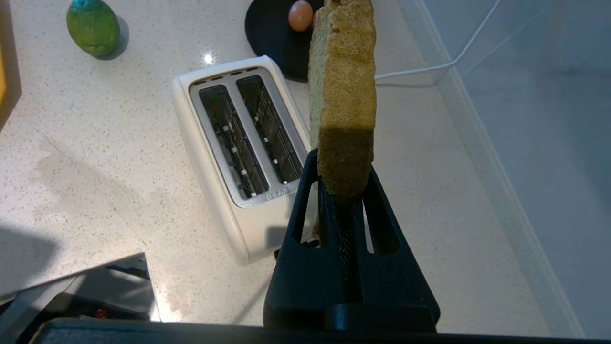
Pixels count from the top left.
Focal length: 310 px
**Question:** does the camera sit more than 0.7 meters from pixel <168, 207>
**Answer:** no

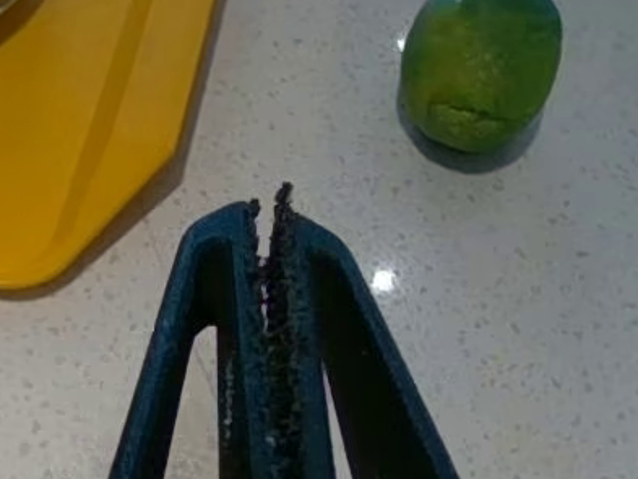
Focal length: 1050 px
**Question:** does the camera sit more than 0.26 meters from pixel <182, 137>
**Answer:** yes

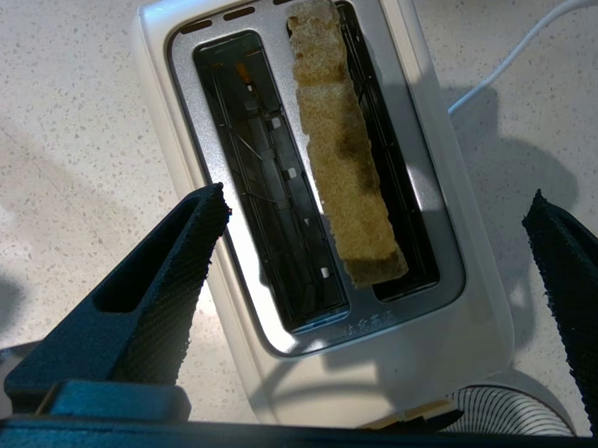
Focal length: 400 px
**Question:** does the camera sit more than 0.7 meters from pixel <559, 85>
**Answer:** no

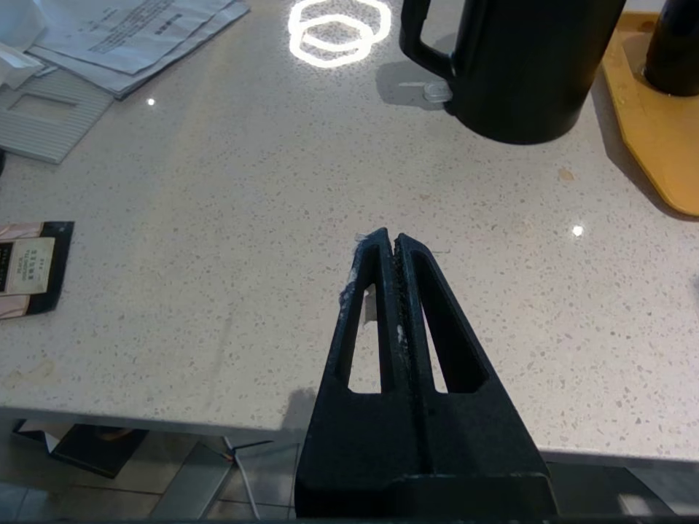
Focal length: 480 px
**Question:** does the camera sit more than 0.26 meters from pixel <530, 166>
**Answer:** yes

